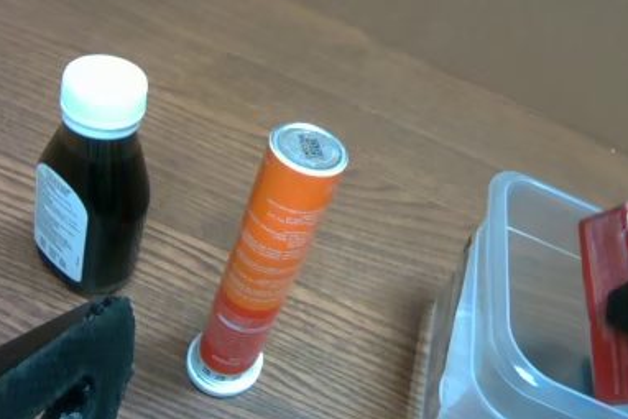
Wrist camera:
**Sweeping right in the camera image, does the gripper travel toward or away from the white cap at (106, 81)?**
away from

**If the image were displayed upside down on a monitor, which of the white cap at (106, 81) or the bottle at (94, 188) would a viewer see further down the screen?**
the white cap

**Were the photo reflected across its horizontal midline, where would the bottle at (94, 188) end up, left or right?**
left

